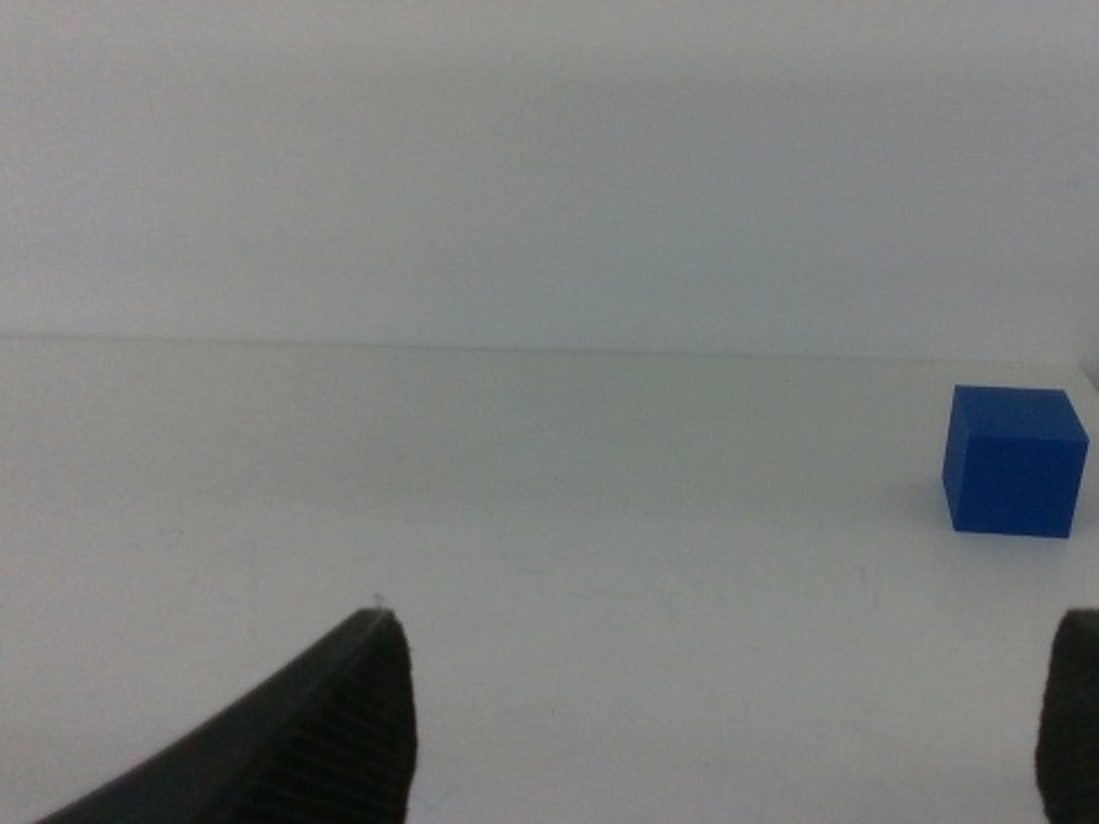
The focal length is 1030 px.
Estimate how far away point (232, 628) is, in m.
0.407
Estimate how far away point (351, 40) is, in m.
0.586
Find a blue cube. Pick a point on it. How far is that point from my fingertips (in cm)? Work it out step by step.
Where the fingertips would meet: pixel (731, 685), depth: about 11.9 cm
Blue cube: pixel (1017, 433), depth: about 45.2 cm
Ahead = object depth - fingertip depth = 45.2 - 11.9 = 33.3 cm
Right of the fingertips: about 14.3 cm
Down from the fingertips: about -2.1 cm
Straight-line distance = sqrt(ahead^2 + right^2 + down^2) = sqrt(33.3^2 + 14.3^2 + (-2.1)^2) = 36.3 cm
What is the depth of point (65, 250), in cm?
65.2
